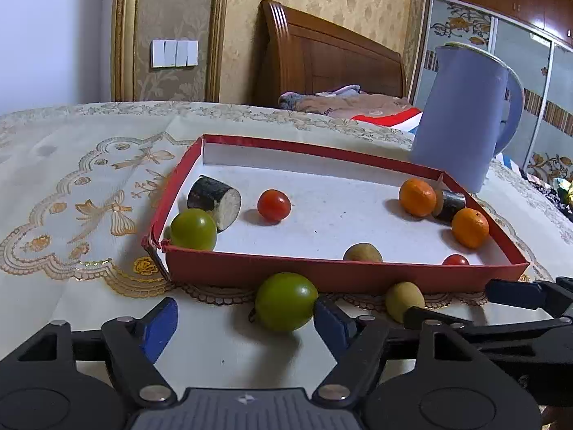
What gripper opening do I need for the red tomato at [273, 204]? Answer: Maybe 3 cm.
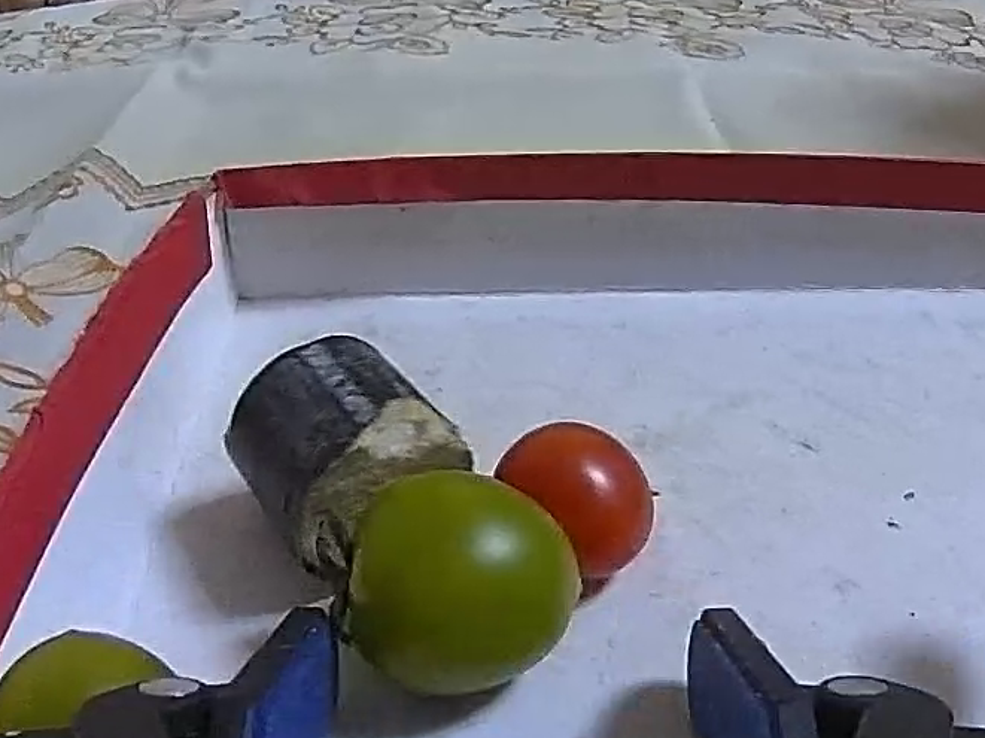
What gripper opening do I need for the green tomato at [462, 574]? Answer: Maybe 3 cm.
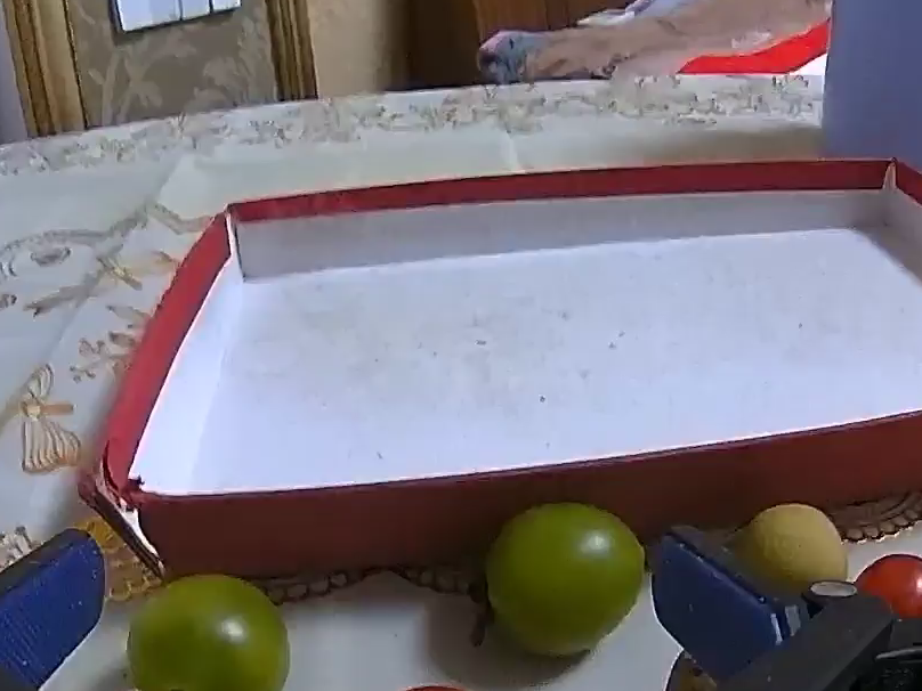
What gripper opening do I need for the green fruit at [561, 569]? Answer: Maybe 3 cm.
